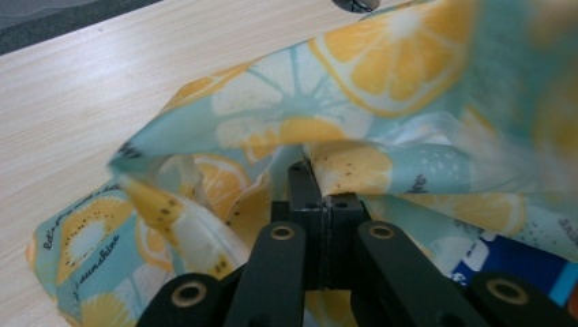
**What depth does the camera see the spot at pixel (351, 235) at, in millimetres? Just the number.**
80

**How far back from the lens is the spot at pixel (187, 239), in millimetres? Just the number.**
88

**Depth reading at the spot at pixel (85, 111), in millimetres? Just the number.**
206

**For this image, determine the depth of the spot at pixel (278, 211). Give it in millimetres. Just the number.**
91

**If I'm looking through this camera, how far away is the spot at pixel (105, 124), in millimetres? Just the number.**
202

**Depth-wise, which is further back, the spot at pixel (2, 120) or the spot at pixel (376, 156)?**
spot at pixel (2, 120)

